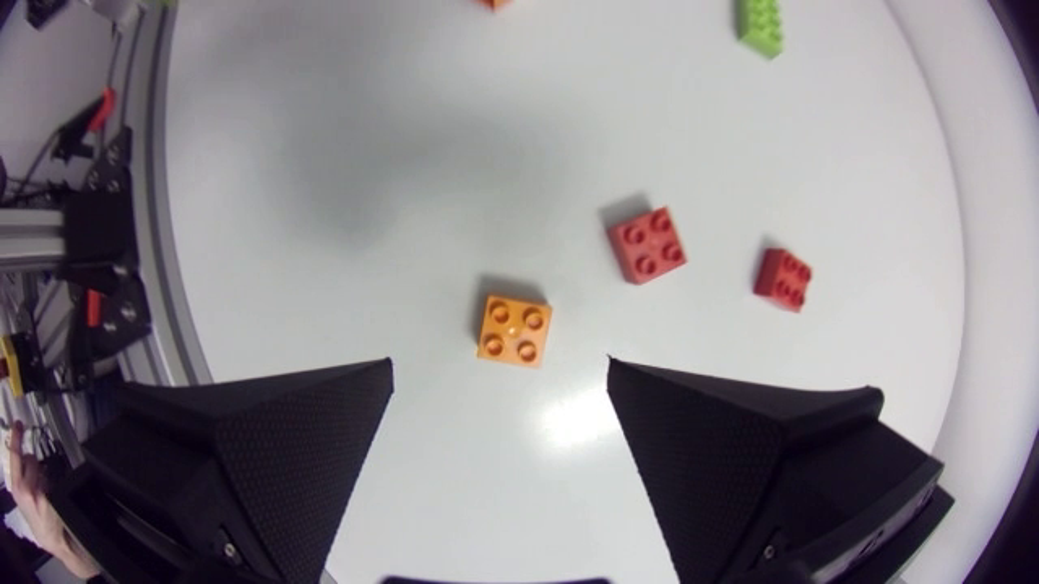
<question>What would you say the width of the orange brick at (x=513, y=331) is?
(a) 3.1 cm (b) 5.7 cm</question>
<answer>a</answer>
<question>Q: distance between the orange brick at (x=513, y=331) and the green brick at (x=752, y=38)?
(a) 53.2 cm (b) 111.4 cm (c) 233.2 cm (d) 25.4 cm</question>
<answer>d</answer>
